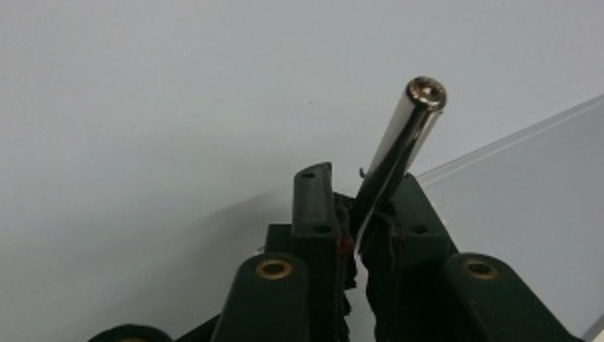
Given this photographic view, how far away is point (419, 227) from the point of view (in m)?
0.078

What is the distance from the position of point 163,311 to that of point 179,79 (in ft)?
0.258

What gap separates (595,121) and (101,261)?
7.51 inches

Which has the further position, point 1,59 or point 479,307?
point 1,59

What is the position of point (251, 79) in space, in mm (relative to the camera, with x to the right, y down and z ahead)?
(-18, -32, 154)

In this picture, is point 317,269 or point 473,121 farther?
point 473,121

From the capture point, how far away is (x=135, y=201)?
0.394ft

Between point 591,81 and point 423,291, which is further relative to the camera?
point 591,81

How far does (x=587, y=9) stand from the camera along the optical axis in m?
0.231

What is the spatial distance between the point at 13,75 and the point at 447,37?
0.165 meters

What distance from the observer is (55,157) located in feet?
0.405

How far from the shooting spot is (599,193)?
155 millimetres

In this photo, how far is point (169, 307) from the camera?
4.17 inches

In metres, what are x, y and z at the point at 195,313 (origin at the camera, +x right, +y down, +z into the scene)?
(-0.026, 0.035, 0.106)

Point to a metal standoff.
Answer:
(405, 139)

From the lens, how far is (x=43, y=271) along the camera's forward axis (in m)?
0.106

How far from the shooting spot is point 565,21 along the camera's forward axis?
218mm

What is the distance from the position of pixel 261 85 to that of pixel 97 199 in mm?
66
